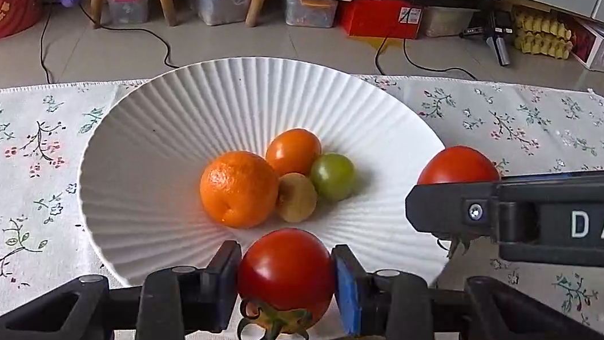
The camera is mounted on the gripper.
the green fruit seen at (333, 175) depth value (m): 0.237
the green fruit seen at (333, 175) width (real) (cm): 2.6
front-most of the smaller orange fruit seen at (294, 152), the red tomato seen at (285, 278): red tomato
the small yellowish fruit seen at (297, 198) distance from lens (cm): 22.8
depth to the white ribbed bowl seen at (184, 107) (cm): 26.8
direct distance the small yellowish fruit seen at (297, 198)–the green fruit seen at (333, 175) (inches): 1.0
